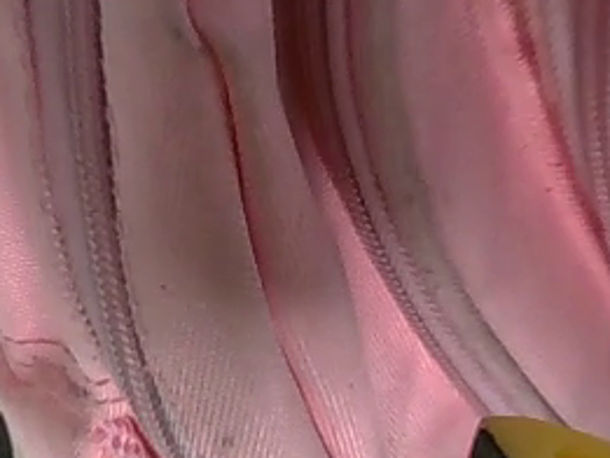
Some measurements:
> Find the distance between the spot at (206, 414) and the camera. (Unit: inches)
Around 5.1 inches.
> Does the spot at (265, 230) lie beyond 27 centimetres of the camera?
No.
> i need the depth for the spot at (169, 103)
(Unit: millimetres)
Around 115 millimetres.
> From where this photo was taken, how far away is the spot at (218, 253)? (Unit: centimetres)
Around 12.2 centimetres.
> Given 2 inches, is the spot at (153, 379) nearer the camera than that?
No.
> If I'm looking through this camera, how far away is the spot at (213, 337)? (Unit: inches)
Around 5.0 inches.
